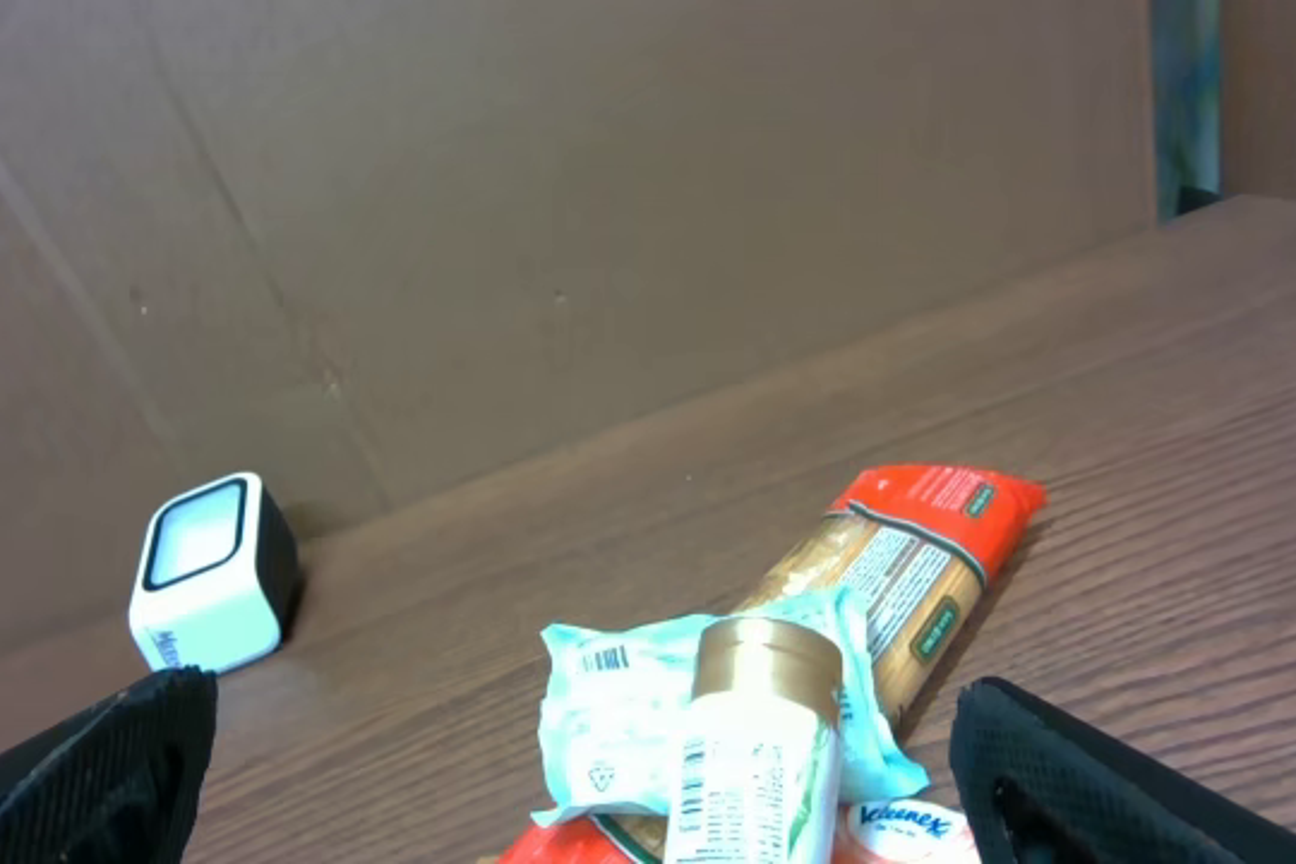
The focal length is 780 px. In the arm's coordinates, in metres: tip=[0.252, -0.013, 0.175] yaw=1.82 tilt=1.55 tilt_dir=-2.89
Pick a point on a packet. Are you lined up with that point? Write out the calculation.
Packet: at (620, 682)
Spot straight below the gripper: below the image
Gap right in the image: about -0.034 m
Gap up in the image: about 0.149 m
Image right, in the arm's axes = (cos(yaw), sin(yaw)) = (cos(1.82), sin(1.82)) = (-0.247, 0.969)
Image up, in the arm's axes = (-sin(yaw), cos(yaw)) = (-0.969, -0.247)
Move = gap right * image right + gap up * image up = -0.034 * (-0.247, 0.969) + 0.149 * (-0.969, -0.247) = (-0.136, -0.070) m
Goal = tip + move = (0.252, -0.013) + (-0.136, -0.070) = (0.116, -0.083) m
Distance to move = sqrt((-0.136)^2 + (-0.070)^2) = 0.153 m
Lined up (within 0.02 m)? 0.153 >= 0.02, so no
